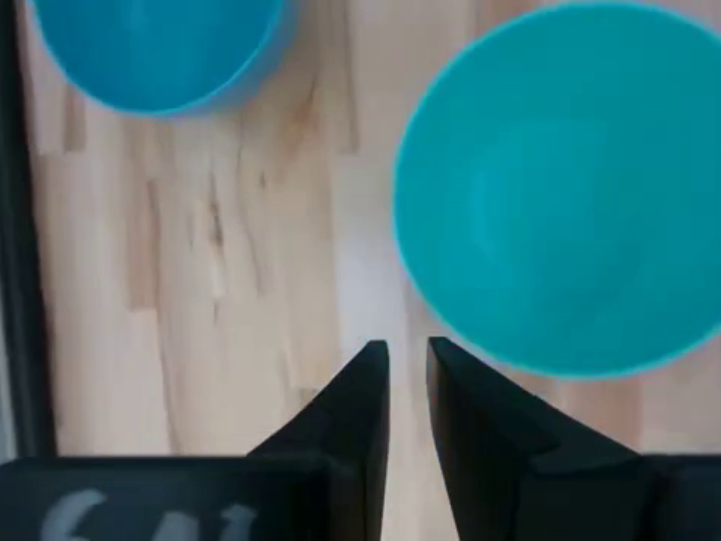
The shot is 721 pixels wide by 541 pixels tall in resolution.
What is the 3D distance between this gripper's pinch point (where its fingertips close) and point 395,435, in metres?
0.217

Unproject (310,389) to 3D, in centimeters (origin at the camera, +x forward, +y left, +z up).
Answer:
(31.9, 3.3, -7.9)

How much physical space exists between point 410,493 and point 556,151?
22.3 cm

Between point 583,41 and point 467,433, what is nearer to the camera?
point 467,433

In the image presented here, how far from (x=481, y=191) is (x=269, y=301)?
0.153 meters

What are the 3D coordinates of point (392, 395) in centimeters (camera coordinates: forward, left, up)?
(30.8, -2.0, -7.9)

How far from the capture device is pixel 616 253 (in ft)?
0.800

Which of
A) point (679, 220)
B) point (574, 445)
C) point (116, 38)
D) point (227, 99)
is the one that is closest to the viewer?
point (574, 445)

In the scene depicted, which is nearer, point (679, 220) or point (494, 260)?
point (679, 220)

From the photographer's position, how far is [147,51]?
0.297 metres

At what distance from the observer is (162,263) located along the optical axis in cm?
33.7

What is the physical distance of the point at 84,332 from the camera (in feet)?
1.159

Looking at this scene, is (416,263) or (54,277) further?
(54,277)

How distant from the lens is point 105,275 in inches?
13.67

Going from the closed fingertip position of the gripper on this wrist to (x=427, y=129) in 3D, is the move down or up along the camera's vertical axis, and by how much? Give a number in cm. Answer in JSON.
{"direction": "up", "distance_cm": 8.1}

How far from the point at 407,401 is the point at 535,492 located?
10.17 inches

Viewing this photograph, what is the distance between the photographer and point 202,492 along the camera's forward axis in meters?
0.035

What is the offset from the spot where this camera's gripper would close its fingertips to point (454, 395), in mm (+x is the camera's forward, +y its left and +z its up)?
(-28, -6, -1)

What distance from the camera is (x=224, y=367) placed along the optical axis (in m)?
0.331

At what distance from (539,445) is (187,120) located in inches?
12.86

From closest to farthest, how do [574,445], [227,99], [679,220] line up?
[574,445] → [679,220] → [227,99]

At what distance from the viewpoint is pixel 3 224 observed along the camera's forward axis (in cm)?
35.0

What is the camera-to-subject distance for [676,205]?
0.731 feet

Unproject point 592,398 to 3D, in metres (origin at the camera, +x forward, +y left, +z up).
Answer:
(0.282, -0.135, -0.075)

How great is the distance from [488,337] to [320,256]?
0.135m

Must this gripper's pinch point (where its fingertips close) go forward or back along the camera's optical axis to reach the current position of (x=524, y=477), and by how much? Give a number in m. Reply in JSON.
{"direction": "back", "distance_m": 0.053}

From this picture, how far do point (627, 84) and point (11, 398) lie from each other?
1.433 feet
